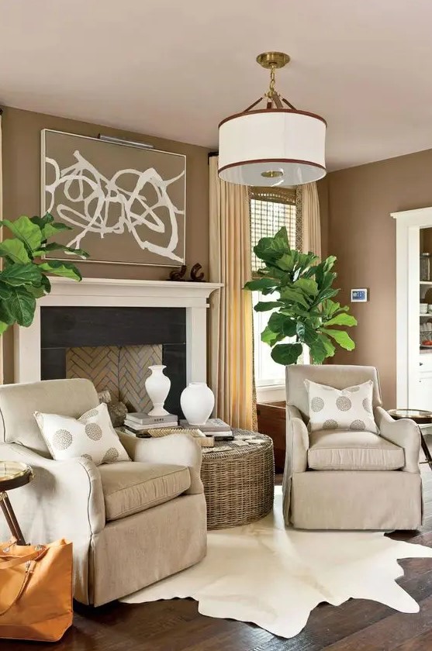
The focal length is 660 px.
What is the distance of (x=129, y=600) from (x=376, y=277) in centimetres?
400

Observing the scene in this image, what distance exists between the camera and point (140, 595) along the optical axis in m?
2.89

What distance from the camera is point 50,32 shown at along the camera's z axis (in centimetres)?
329

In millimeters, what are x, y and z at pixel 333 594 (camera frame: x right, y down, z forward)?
(513, 1176, 2881)

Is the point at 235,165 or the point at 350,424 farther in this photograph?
the point at 350,424

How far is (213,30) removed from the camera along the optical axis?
128 inches

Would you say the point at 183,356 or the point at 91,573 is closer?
the point at 91,573

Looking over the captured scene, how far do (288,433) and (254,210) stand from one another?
97.1 inches

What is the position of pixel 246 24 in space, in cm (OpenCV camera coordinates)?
(15, -145, 317)

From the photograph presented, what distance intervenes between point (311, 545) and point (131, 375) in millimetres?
2239

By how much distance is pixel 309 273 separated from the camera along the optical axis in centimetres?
514

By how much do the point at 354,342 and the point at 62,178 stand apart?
3.11m

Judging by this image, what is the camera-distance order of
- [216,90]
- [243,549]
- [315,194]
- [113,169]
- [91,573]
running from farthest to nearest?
[315,194] → [113,169] → [216,90] → [243,549] → [91,573]

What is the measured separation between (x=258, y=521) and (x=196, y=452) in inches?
34.5

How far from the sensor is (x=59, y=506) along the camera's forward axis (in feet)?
9.55

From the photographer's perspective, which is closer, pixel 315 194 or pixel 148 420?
pixel 148 420

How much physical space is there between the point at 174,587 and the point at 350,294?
151 inches

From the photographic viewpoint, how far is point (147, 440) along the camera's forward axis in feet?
11.3

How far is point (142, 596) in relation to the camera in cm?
288

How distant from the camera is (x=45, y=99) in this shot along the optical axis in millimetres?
4293

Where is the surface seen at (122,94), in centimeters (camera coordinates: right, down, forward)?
(-60, -148, 420)

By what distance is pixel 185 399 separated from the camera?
431cm

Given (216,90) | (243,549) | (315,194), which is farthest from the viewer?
(315,194)
